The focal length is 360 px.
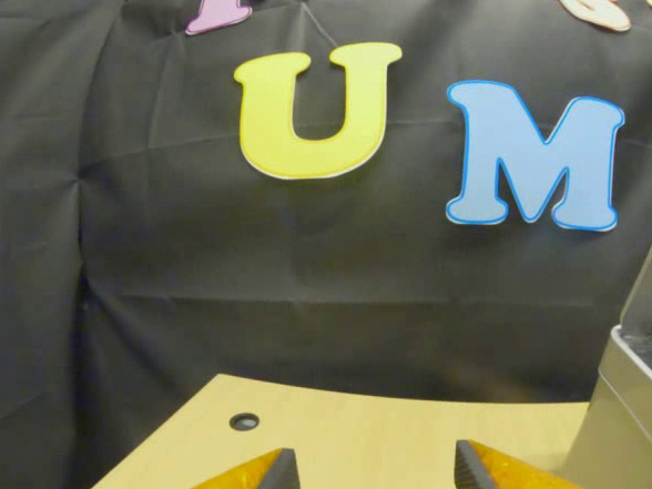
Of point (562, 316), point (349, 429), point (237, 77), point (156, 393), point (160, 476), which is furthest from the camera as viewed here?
point (156, 393)

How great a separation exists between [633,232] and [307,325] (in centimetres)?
80.1

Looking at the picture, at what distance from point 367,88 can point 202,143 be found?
1.321ft

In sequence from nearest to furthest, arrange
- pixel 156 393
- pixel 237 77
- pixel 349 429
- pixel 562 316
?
pixel 349 429 → pixel 562 316 → pixel 237 77 → pixel 156 393

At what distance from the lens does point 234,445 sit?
20.33 inches

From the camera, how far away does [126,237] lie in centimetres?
85.3

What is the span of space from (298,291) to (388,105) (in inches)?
19.42

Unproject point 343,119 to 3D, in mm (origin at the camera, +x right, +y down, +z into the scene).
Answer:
(29, -308, 722)

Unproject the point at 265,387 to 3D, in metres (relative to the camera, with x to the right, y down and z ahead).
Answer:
(-0.141, 0.349, 0.712)

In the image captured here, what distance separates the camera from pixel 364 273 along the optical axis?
0.731m

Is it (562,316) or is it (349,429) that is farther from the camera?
(562,316)

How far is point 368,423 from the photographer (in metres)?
0.574

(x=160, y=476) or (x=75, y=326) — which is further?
(x=75, y=326)

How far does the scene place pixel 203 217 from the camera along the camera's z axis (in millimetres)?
799

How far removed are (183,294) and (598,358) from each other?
103.6 centimetres

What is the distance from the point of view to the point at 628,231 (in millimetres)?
590

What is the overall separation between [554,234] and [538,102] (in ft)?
1.118

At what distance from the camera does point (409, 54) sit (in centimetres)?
68.1

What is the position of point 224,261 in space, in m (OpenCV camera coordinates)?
(-0.234, 0.038, 0.795)

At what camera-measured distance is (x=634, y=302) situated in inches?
10.81

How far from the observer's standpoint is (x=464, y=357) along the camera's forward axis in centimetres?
69.5

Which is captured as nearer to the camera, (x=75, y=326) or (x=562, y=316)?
(x=562, y=316)

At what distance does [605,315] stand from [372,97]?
0.769 metres
